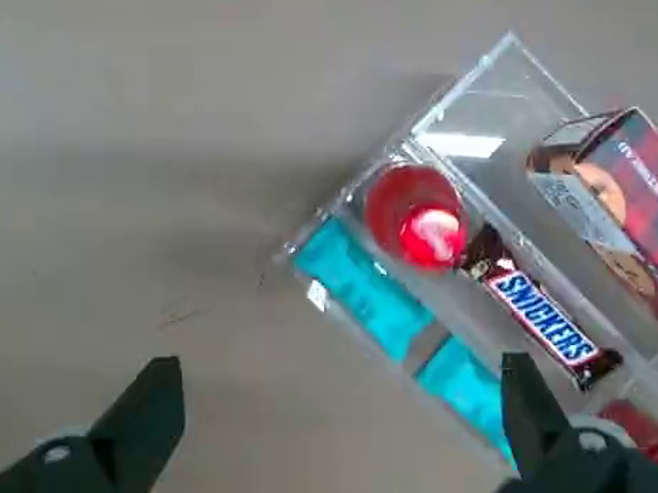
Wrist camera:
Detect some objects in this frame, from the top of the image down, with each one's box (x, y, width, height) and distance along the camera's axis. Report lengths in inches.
red plastic cup: [364, 165, 102, 105]; 8.6 in
Snickers candy bar: [459, 224, 163, 167]; 15.2 in

